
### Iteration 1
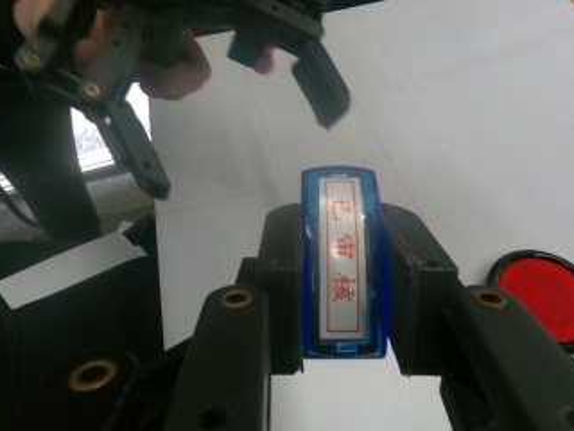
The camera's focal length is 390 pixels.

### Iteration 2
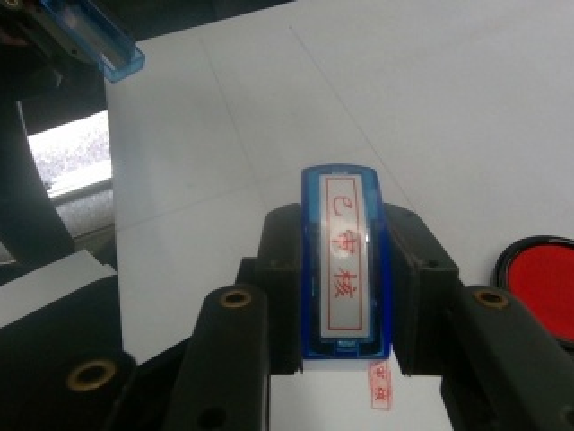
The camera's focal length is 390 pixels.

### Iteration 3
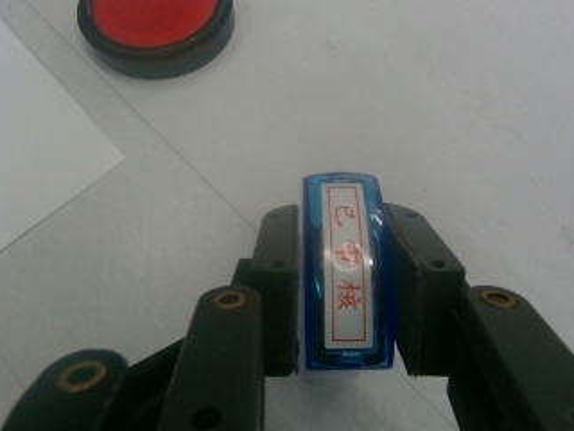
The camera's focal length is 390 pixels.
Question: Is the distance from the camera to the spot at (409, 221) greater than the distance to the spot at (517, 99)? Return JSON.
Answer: {"value": false}

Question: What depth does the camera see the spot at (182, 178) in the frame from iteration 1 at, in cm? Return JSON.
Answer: {"value_cm": 34.2}

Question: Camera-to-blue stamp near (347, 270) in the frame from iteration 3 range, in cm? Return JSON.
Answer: {"value_cm": 8.7}

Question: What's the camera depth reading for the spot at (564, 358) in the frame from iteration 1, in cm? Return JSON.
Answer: {"value_cm": 5.5}

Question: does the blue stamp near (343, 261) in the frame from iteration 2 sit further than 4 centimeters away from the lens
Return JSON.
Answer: {"value": true}

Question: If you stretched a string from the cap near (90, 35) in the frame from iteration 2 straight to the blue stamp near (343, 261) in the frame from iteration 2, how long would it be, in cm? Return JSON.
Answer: {"value_cm": 20.7}

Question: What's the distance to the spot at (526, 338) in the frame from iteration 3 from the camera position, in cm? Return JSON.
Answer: {"value_cm": 5.8}

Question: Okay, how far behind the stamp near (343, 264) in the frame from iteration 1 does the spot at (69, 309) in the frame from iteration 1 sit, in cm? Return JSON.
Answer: {"value_cm": 20.6}

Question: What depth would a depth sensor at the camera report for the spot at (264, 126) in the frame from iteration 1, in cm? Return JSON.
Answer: {"value_cm": 36.9}

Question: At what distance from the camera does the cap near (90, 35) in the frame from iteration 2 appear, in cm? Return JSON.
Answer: {"value_cm": 21.6}

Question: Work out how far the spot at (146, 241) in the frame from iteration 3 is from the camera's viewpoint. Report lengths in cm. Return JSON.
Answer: {"value_cm": 15.0}

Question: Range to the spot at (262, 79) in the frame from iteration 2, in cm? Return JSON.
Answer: {"value_cm": 36.6}

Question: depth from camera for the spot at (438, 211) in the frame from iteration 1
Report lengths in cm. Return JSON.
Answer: {"value_cm": 29.4}

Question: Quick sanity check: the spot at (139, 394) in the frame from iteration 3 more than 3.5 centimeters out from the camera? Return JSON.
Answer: {"value": true}

